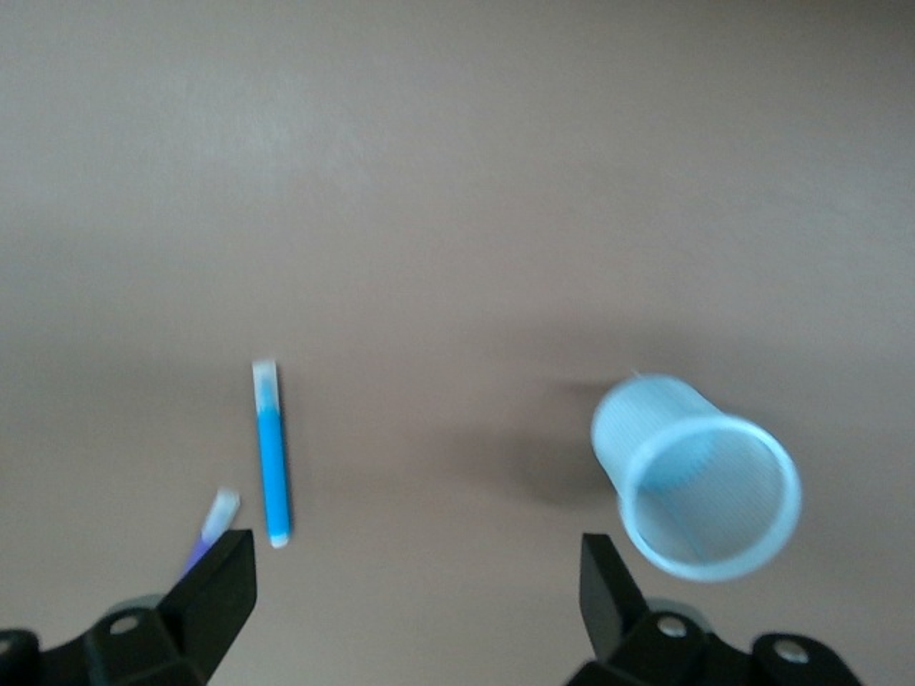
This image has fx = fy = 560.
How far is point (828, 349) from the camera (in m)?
0.36
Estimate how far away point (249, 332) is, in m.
0.38
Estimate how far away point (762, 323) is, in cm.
35.7
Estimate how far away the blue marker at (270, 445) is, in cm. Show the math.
Real size ≈ 13.6 cm
Endpoints: (263, 360), (280, 546)
Apparent size = sqrt((280 - 263)^2 + (546 - 360)^2) = 187 px
Distance from the camera = focal length * real size / apparent size = 560 * 13.6 / 187 = 40.7 cm
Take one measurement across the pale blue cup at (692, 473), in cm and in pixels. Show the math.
Real size ≈ 8.5 cm
Endpoints: (645, 553), (727, 415)
Apparent size = sqrt((727 - 645)^2 + (553 - 415)^2) = 161 px
